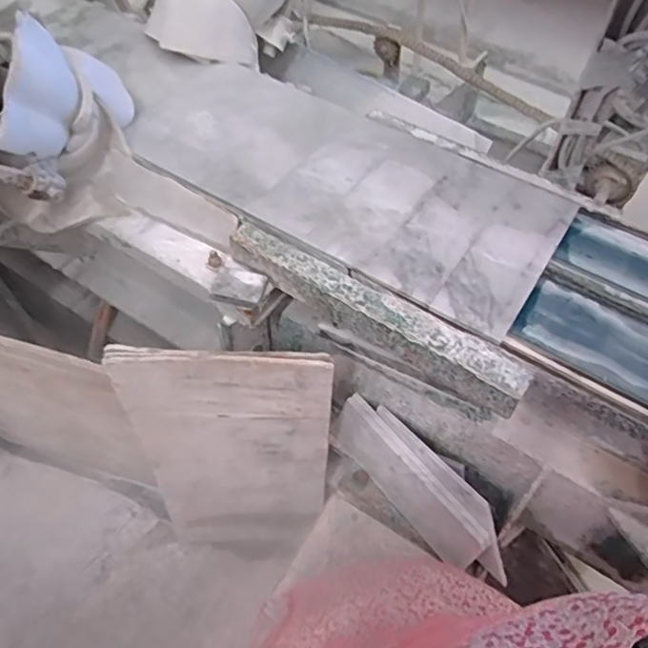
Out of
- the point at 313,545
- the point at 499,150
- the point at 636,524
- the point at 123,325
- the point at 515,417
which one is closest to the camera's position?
the point at 636,524

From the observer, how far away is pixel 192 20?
102.0 cm

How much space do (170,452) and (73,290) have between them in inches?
25.46

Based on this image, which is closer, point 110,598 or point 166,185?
point 166,185

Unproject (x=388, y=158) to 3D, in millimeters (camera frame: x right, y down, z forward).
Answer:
(104, -268, 904)

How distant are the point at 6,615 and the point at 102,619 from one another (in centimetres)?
21.3

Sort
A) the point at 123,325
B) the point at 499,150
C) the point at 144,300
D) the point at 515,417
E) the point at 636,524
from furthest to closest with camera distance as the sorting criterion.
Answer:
the point at 499,150 > the point at 123,325 > the point at 144,300 > the point at 515,417 > the point at 636,524

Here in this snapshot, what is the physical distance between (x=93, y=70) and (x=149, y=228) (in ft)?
0.88

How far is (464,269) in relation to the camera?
766 mm

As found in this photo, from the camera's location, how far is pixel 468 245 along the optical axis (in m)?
0.79

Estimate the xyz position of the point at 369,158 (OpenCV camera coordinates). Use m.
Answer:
(0.073, -0.268, 0.905)

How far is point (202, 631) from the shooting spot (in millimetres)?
1170

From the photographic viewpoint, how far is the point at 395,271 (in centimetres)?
75.5

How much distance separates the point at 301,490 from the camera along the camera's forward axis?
1.08 meters

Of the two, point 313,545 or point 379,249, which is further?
point 313,545

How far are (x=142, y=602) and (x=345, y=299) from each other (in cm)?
85.6

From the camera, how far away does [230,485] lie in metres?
1.04

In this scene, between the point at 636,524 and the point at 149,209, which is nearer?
the point at 636,524

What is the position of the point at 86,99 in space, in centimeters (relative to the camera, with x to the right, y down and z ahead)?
(-36.2, -34.2, 85.0)

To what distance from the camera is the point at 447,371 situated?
2.328 ft

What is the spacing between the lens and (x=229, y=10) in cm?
101.6

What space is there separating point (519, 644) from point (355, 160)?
752 millimetres

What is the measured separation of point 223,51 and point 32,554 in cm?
111.5
